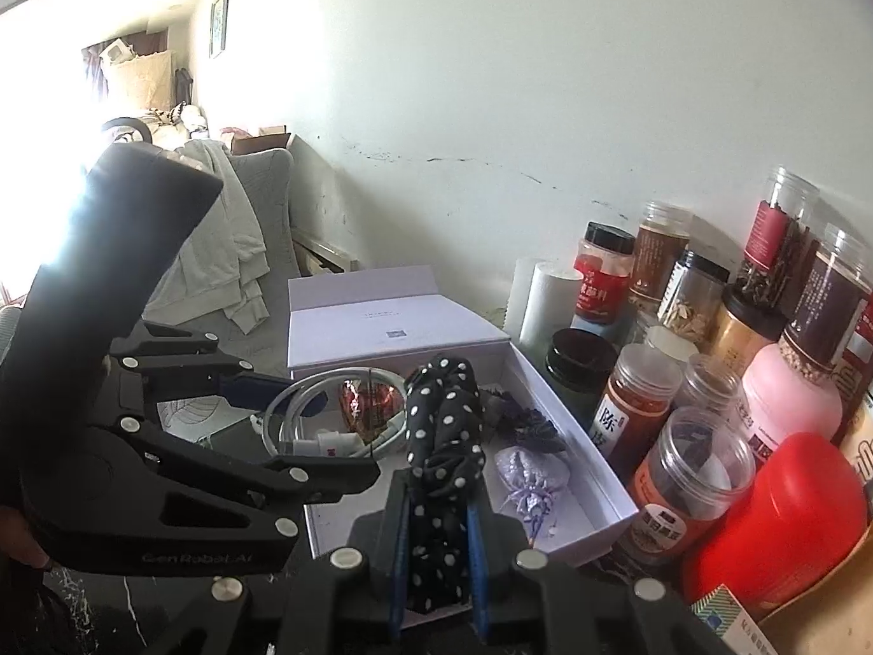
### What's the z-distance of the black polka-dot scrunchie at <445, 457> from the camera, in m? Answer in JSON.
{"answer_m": 0.113}

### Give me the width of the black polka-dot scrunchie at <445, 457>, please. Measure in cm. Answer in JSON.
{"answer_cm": 2.0}

